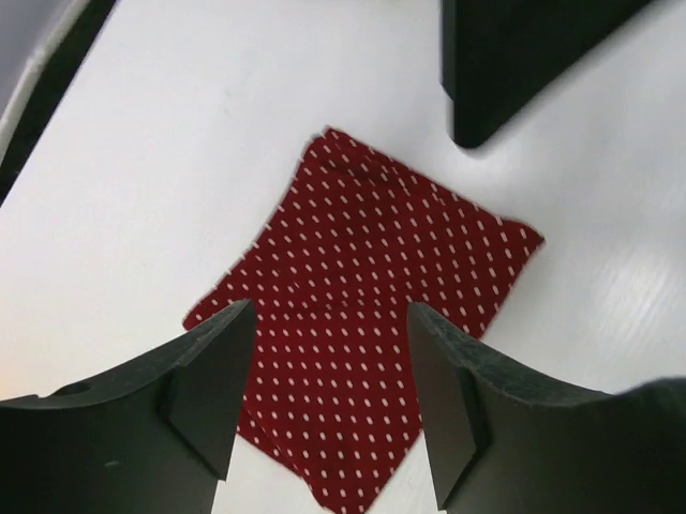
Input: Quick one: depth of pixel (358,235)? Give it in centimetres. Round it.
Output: 34 cm
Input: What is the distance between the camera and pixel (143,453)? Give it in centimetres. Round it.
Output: 7 cm
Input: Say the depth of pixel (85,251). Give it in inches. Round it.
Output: 17 in
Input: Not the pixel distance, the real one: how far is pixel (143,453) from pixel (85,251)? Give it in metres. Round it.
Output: 0.43 m
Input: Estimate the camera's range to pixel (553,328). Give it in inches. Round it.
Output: 12 in
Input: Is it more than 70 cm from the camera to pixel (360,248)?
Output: nope
